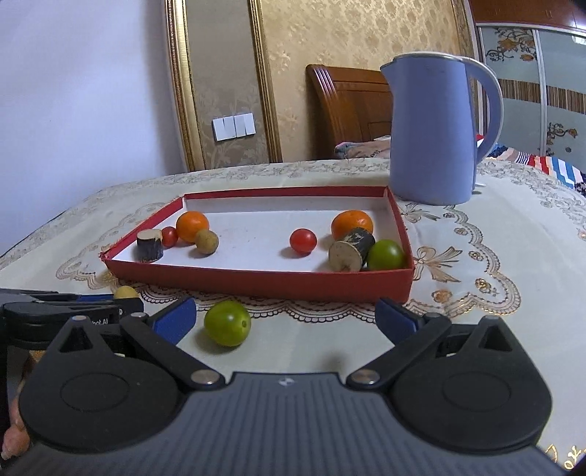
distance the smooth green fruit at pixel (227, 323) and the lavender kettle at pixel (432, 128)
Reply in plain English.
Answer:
Looks like 36.6 cm.
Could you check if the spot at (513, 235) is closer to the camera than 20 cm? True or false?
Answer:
false
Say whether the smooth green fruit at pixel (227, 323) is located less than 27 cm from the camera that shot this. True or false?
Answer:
true
